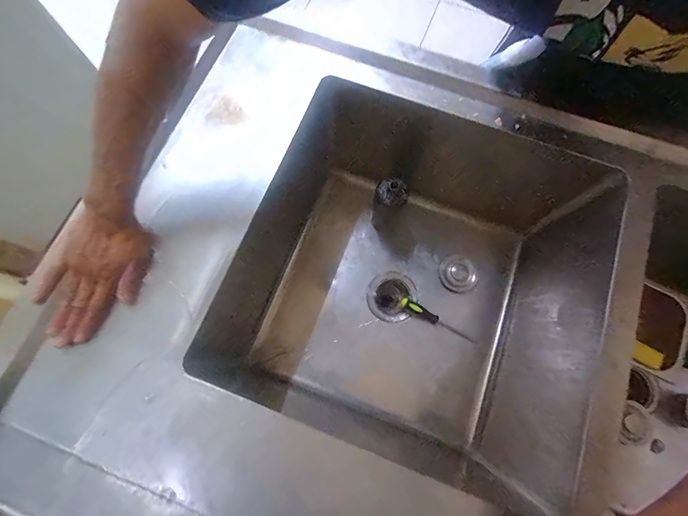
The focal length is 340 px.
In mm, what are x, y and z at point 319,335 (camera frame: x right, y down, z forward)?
(-54, 168, 730)

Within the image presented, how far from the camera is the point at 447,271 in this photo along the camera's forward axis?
30.15 inches

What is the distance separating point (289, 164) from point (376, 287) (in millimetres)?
362

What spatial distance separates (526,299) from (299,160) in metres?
0.52

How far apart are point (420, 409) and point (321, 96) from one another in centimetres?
60.6

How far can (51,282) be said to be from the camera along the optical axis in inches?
16.82

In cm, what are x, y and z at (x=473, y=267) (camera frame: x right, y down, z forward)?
(28.7, 2.1, 74.6)

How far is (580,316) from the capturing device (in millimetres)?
565

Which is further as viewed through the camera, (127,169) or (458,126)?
(458,126)

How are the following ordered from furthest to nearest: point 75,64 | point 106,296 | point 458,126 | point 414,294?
point 75,64 > point 414,294 > point 458,126 > point 106,296

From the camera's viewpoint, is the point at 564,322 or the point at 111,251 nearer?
the point at 111,251

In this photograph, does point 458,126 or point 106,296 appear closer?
point 106,296

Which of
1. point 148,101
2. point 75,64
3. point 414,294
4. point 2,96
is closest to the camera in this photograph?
point 148,101

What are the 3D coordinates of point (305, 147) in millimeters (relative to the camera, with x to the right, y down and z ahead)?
(-60, -173, 527)

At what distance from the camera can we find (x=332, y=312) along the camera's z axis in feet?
2.46

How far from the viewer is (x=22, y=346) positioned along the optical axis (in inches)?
16.50

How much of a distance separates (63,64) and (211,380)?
1313mm

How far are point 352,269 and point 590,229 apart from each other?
0.46 metres

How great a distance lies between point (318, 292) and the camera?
0.76 m

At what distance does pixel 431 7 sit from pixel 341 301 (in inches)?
22.98

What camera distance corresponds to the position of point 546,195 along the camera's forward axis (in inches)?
25.88

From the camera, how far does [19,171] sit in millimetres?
1159

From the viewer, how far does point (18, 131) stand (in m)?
1.13
